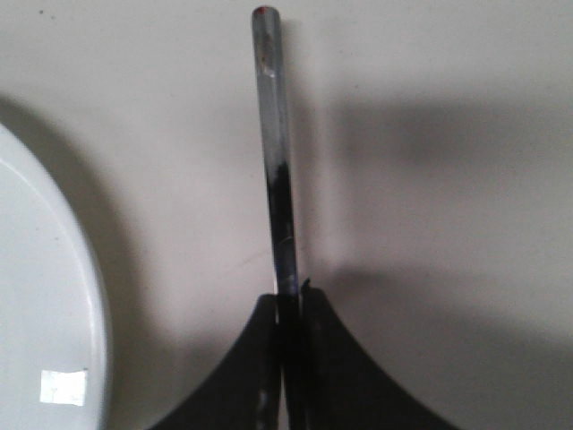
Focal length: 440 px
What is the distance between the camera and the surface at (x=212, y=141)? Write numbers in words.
Six inches
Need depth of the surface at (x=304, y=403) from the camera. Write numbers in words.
Four inches
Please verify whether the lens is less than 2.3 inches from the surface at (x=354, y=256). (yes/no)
No
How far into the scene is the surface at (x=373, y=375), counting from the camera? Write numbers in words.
Three inches
